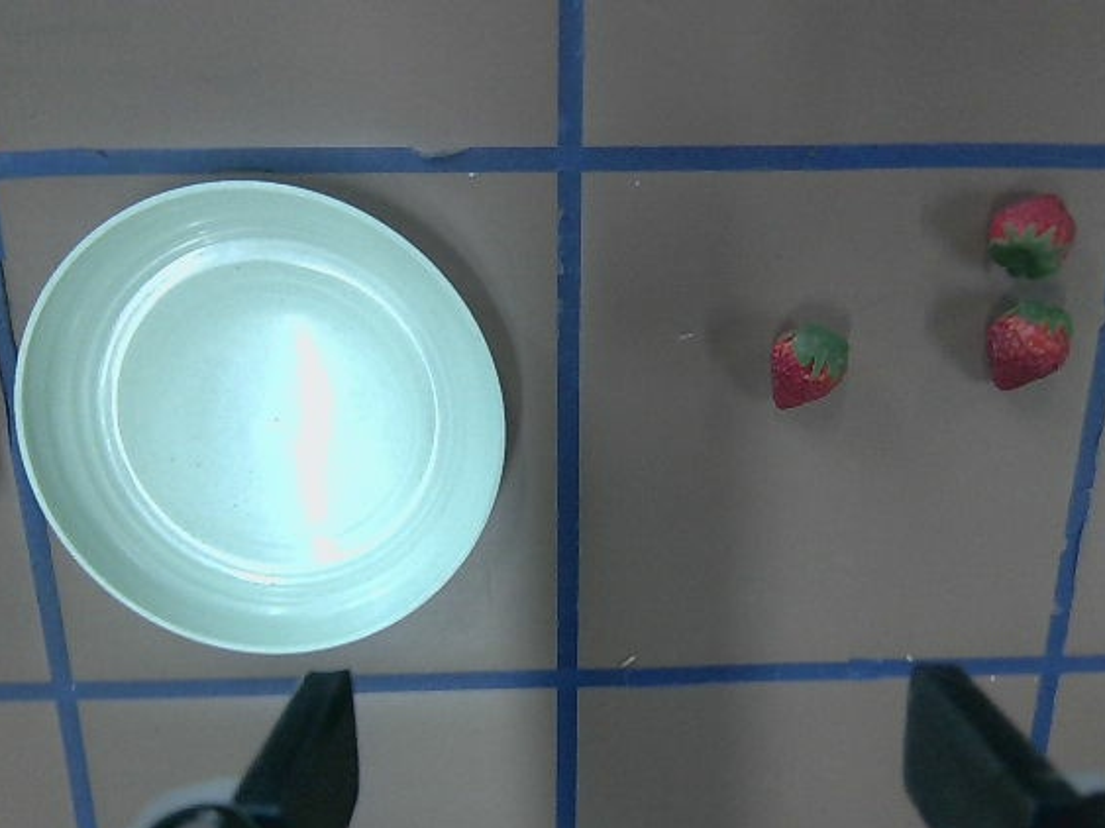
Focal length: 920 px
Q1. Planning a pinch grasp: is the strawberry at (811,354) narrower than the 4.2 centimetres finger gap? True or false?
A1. True

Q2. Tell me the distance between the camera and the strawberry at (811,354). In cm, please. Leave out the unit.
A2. 37.3

